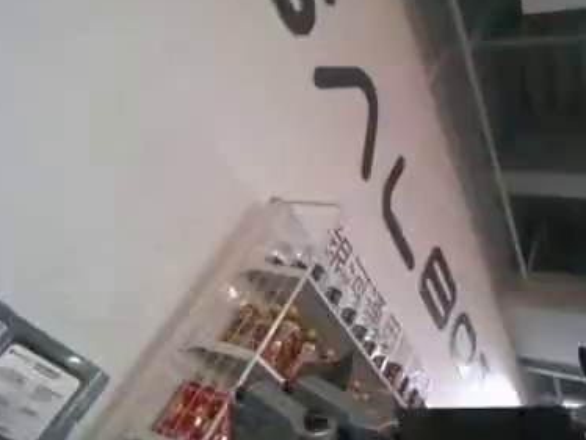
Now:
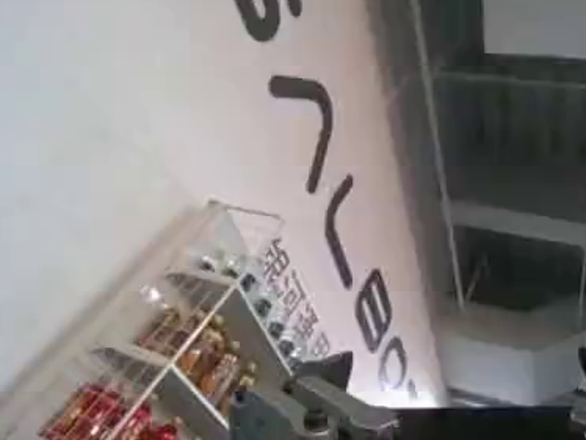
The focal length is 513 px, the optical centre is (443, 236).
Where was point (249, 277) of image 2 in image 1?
[318, 268]
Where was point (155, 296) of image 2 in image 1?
[234, 294]
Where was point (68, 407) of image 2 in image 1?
[172, 403]
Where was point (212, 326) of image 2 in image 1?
[289, 317]
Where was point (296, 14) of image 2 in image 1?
[331, 3]
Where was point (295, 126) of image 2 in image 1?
[342, 114]
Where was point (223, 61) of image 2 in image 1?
[267, 60]
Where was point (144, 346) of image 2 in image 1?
[231, 342]
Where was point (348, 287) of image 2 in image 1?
[411, 267]
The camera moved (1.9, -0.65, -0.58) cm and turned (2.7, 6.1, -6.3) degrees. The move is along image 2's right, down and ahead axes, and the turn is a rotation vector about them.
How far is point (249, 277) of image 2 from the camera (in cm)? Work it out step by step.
Match in image 1: (318, 268)
Lens distortion: small
Corrected for the turn = (318, 268) rotated by (-2.7, -6.1, 6.3) degrees = (254, 276)
Disparity in x = 254 - 249 = 5 px, too small to triangulate
Depth ≈ 168.0 cm
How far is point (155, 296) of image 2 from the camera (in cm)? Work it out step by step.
Match in image 1: (234, 294)
Lens distortion: small
Corrected for the turn = (234, 294) rotated by (-2.7, -6.1, 6.3) degrees = (159, 294)
Disparity in x = 159 - 155 = 4 px, too small to triangulate
Depth ≈ 154.8 cm
